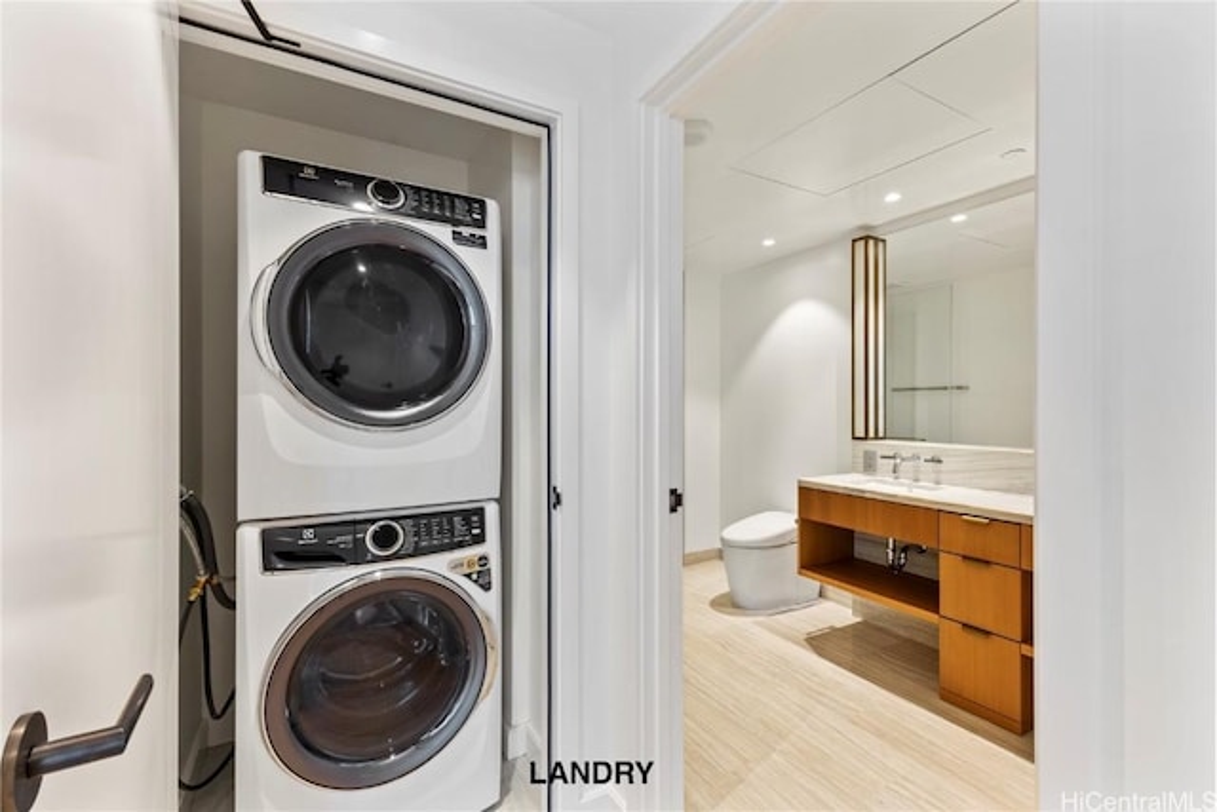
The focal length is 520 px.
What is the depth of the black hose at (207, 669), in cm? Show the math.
Edges: (206, 595), (212, 719)
Real span ≈ 37.4 cm
Apparent span = √((212 − 206)² + (719 − 595)²) = 124 px
Depth = focal length × real span ÷ apparent span = 520 × 37.4 ÷ 124 = 156.8 cm
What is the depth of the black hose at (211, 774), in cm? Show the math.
Edges: (179, 789), (235, 752)
Real span ≈ 20.3 cm
Apparent span = √((235 − 179)² + (789 − 752)²) = 67 px
Depth = focal length × real span ÷ apparent span = 520 × 20.3 ÷ 67 = 157.6 cm
